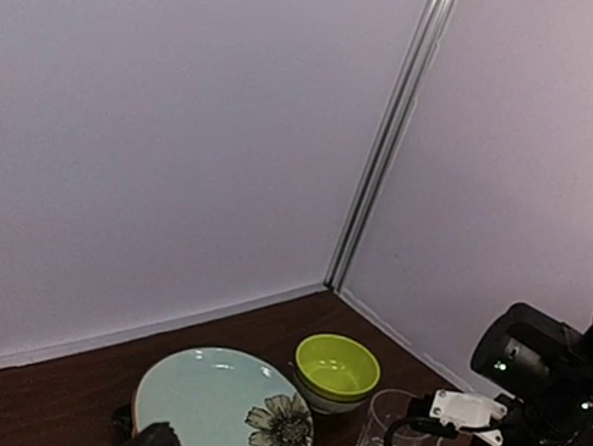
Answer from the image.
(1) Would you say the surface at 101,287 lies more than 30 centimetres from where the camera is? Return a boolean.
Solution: True
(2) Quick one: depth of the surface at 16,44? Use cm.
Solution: 41 centimetres
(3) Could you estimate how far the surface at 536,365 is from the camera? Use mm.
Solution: 340 millimetres
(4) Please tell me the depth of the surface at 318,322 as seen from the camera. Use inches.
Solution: 32 inches
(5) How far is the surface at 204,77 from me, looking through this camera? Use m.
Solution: 0.58 metres
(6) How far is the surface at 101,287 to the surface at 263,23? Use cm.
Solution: 40 centimetres
